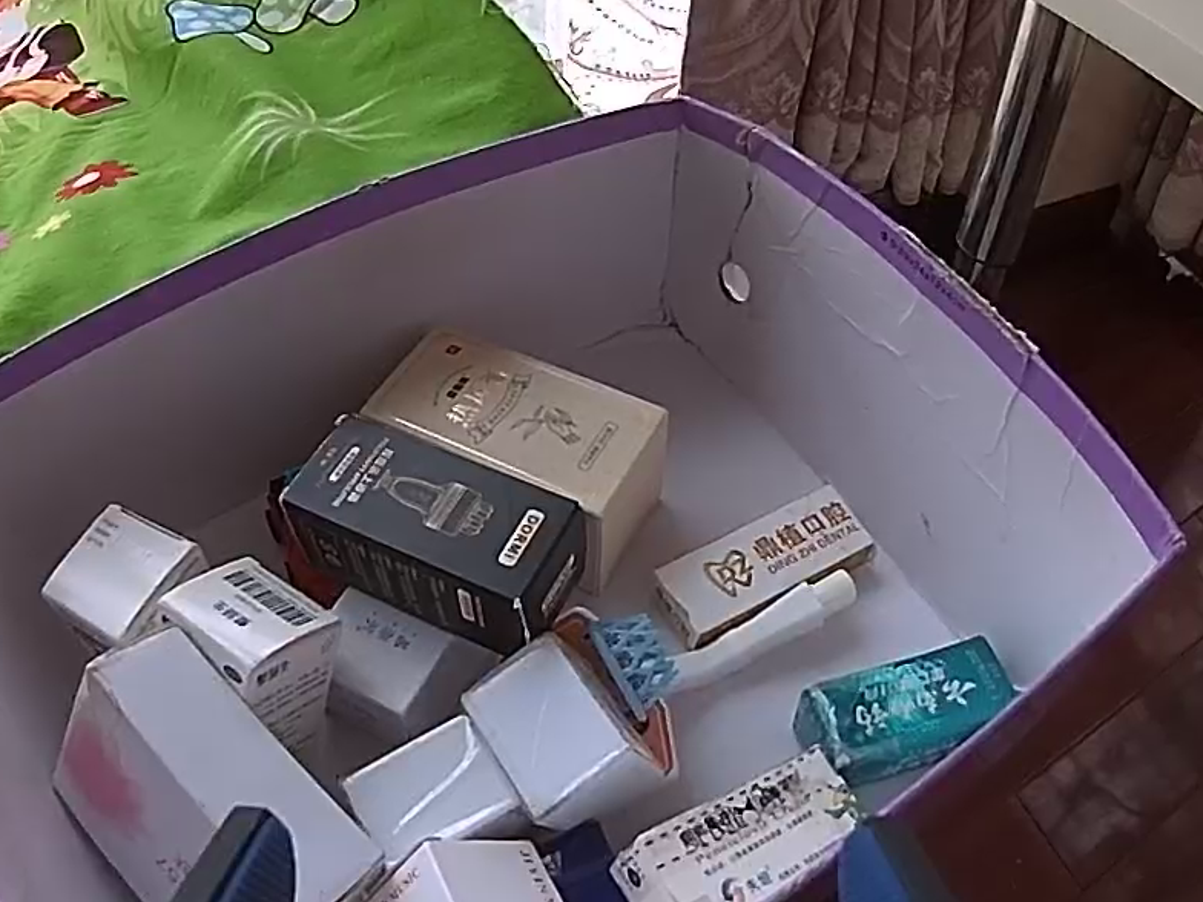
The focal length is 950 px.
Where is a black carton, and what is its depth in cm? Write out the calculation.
Position in the image: (405, 520)
Edge pixels: (296, 473), (571, 591)
Span in the image = sqrt((571 - 296)**2 + (591 - 473)**2) = 299 px
True span ~ 8.9 cm
Depth = focal length * true span / span in the image = 950 * 8.9 / 299 = 28.3 cm
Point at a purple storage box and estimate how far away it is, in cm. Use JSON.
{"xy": [841, 361], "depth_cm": 32.7}
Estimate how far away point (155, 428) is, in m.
0.31
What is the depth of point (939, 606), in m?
0.33
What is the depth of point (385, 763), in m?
0.26
